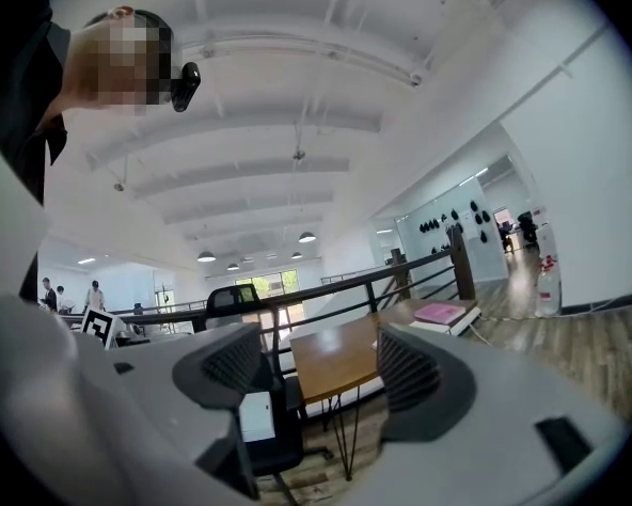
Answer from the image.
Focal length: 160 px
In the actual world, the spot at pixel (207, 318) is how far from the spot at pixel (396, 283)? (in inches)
130.5 in

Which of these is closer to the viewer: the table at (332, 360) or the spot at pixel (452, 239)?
The table at (332, 360)

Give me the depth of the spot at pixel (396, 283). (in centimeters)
317.6 cm

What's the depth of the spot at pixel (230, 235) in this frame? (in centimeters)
534.5 cm

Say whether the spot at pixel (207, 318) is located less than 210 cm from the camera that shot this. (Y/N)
Y

